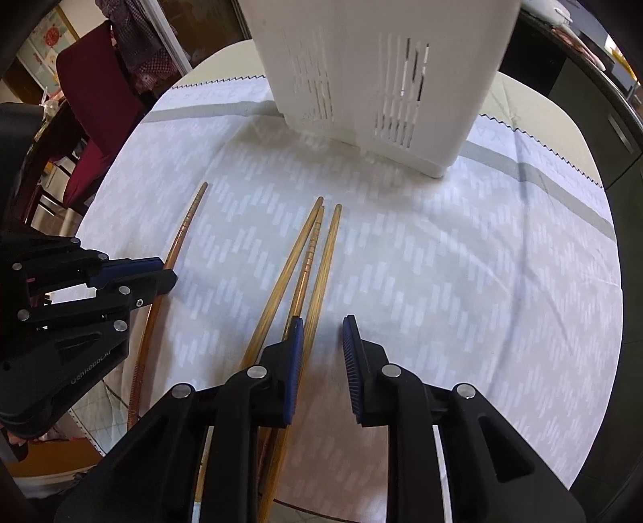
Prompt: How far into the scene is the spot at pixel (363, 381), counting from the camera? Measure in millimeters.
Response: About 73 millimeters from the camera.

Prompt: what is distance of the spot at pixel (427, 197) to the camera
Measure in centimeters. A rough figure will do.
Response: Around 15 centimeters.

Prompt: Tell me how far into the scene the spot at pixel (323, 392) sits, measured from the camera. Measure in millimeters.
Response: The camera is 122 millimeters from the spot at pixel (323, 392).

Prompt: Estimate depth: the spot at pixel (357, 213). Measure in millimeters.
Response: Around 149 millimeters.

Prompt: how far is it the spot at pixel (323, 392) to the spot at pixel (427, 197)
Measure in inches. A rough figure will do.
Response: About 5 inches, straight-line.

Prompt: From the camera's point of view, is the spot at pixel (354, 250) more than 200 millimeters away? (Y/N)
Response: N

